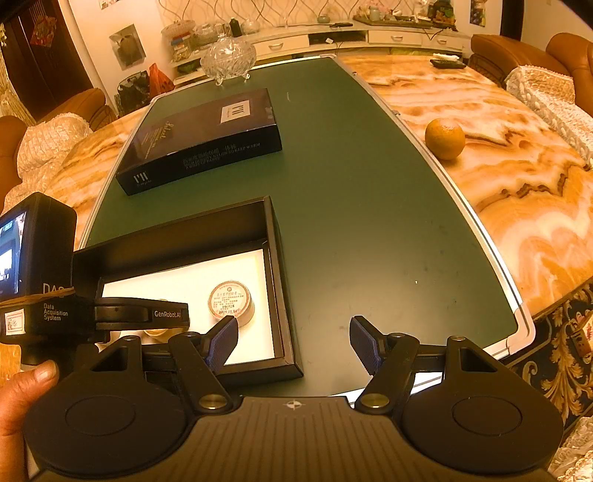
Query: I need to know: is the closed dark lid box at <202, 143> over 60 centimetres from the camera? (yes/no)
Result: No.
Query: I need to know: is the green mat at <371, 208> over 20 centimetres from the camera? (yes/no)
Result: Yes.
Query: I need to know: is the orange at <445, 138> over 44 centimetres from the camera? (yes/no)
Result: No.
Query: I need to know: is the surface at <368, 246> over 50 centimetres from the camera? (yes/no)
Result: No.
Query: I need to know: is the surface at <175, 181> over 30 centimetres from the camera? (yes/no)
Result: Yes.
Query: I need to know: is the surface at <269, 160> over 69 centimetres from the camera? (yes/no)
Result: No.
